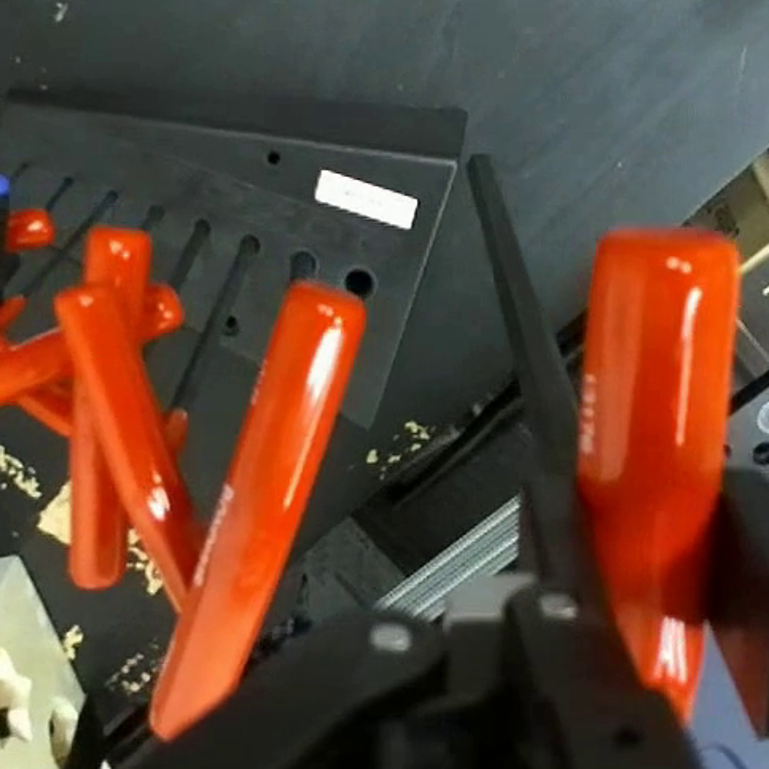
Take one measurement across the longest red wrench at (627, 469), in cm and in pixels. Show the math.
Actual span ≈ 2.0 cm
Edges: (577, 465), (722, 477)
Span in pixels = √((722 - 577)² + (477 - 465)²) = 145 px
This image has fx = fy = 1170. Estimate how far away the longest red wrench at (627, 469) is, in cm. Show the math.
Distance from the camera = focal length · actual span / span in pixels = 1170 · 2.0 / 145 = 16.1 cm
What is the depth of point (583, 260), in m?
0.553
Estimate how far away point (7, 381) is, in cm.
32.3
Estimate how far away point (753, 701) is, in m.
0.145
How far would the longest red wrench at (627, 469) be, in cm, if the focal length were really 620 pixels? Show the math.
Distance from the camera = focal length · actual span / span in pixels = 620 · 2.0 / 145 = 8.6 cm
